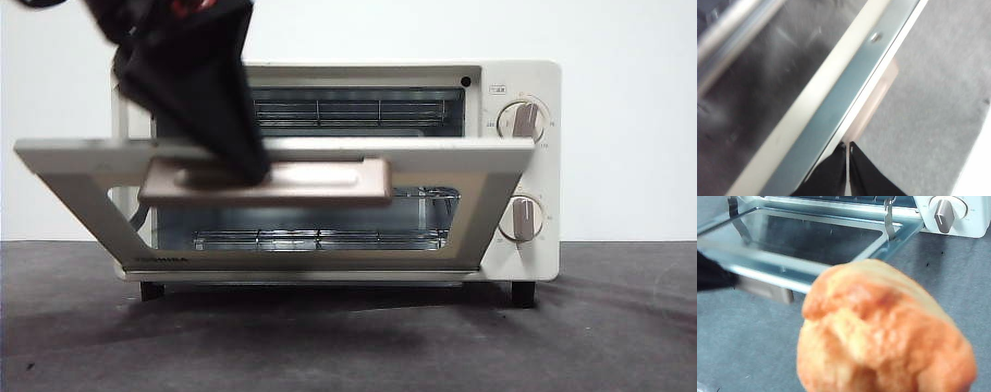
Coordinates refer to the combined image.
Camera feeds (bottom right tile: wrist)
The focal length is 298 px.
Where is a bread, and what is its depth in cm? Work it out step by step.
Position in the image: (876, 344)
Endpoints: (802, 385), (957, 328)
Span in the image = sqrt((957 - 802)^2 + (385 - 328)^2) = 165 px
Real span: about 4.5 cm
Depth = focal length * real span / span in the image = 298 * 4.5 / 165 = 8.1 cm
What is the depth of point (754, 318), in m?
0.443
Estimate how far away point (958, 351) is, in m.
0.077
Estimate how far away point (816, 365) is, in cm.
7.7
